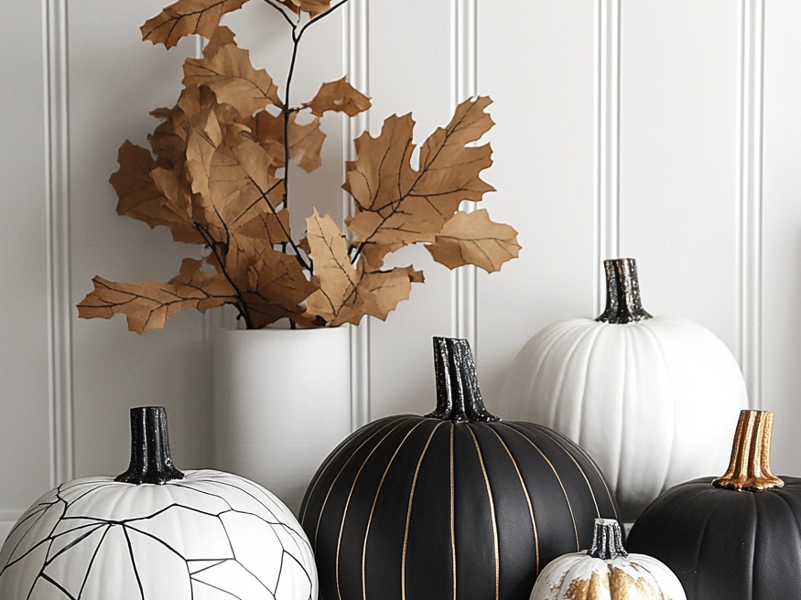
Prompt: Estimate the distance that separates the dried foliage arrangement seen at (251, 178) and the black pumpkin with gold stripes seen at (447, 528).
Response: About 0.35 meters.

Prompt: Estimate depth: the point at (638, 56).
Response: About 1.36 meters.

Prompt: depth of the black pumpkin with gold stripes seen at (447, 528)
Response: About 1.11 meters.

